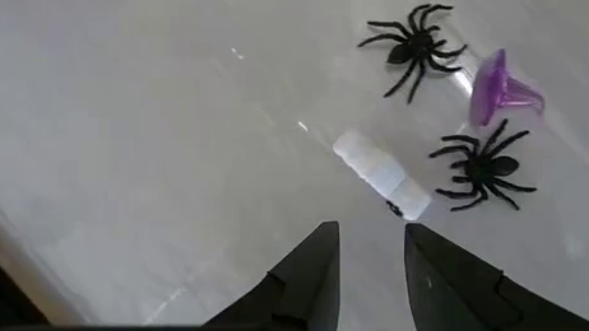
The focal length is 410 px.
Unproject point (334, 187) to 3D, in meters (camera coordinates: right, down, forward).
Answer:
(0.014, 0.007, 0.138)

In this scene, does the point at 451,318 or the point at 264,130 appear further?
the point at 264,130

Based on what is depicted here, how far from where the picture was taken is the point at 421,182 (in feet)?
0.433

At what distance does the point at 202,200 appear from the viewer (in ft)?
0.485

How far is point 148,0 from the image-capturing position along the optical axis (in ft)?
0.497

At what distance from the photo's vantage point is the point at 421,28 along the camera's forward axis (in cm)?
13.1

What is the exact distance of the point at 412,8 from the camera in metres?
0.133

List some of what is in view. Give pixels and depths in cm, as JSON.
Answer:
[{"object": "white plastic roll", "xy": [380, 173], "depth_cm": 13.4}]

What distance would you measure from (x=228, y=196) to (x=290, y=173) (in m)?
0.023

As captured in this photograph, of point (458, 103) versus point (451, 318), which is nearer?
point (451, 318)

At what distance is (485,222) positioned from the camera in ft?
0.421

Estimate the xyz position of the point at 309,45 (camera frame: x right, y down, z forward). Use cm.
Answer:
(0.5, -4.1, 14.0)

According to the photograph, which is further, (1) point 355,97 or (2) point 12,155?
(2) point 12,155

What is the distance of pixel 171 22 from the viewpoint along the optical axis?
0.150 metres

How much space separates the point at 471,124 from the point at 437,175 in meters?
0.020

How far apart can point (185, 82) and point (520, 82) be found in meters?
0.113

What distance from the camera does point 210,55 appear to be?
0.482 ft
